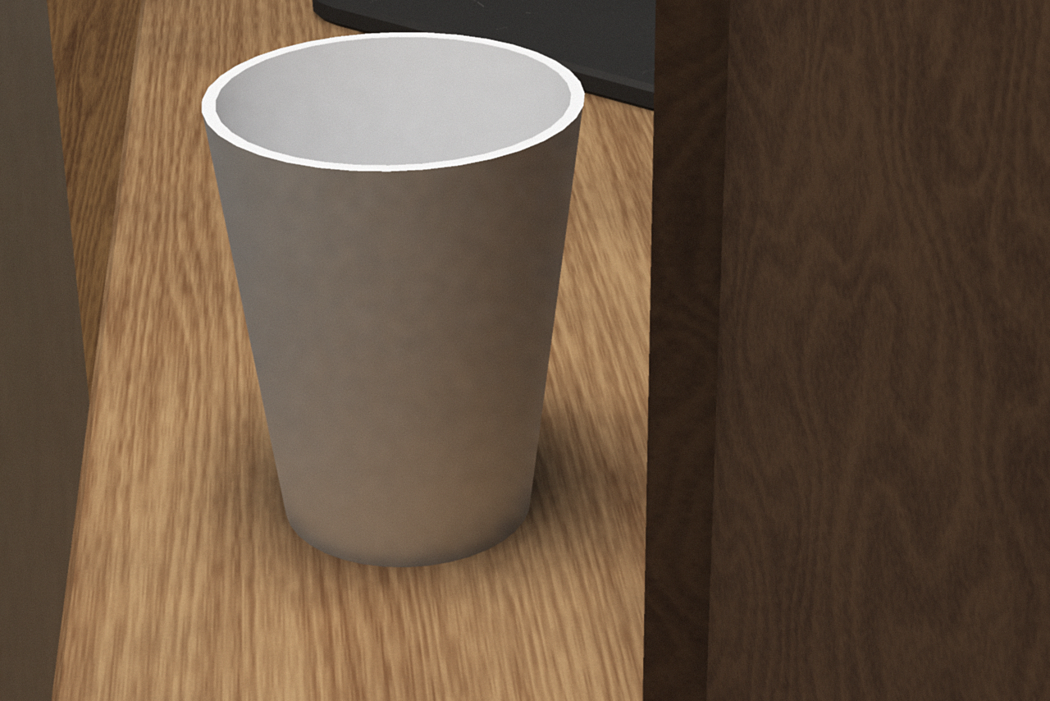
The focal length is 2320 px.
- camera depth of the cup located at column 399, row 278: 51.4cm
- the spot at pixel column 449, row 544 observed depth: 55.9cm
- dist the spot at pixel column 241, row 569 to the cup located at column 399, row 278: 9.2cm
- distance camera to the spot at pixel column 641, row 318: 67.9cm
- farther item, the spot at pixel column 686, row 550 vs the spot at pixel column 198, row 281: The spot at pixel column 198, row 281
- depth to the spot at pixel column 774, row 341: 32.7cm
